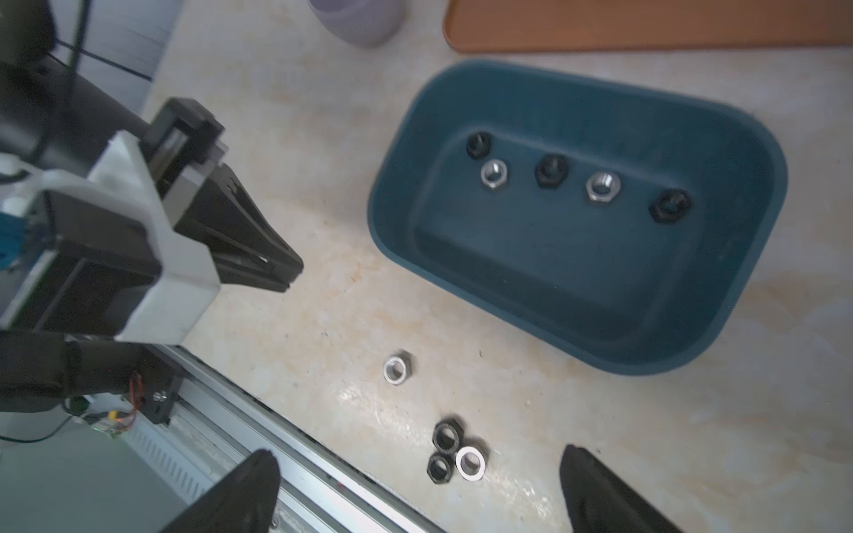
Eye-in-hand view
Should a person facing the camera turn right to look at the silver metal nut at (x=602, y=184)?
No.

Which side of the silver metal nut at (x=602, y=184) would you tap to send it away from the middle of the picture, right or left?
Left.

